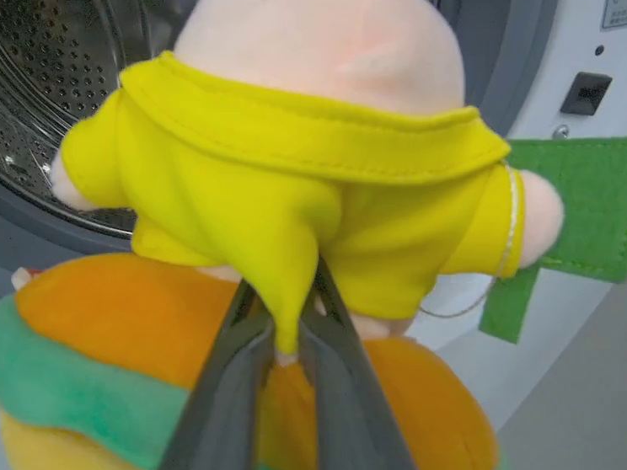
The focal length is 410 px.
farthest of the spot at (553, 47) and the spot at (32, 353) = the spot at (553, 47)
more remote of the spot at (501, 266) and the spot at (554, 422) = the spot at (554, 422)
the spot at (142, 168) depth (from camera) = 99 mm
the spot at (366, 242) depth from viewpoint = 102 mm
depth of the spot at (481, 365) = 332 mm
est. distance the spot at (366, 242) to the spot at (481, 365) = 279 mm
